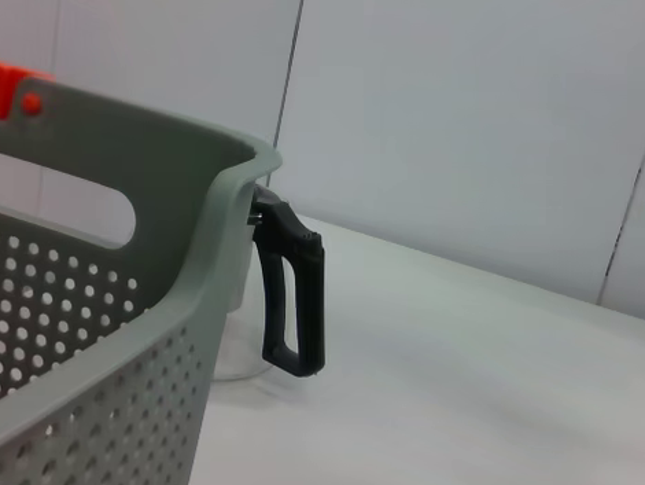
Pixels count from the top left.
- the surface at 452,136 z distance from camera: 87.9cm.
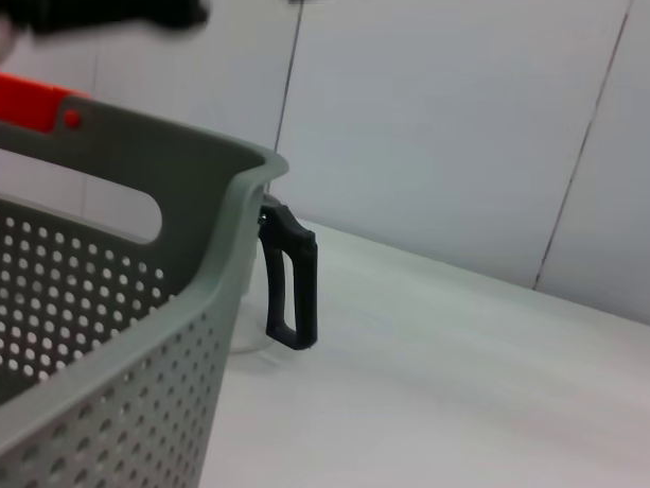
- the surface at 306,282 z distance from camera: 47.3cm.
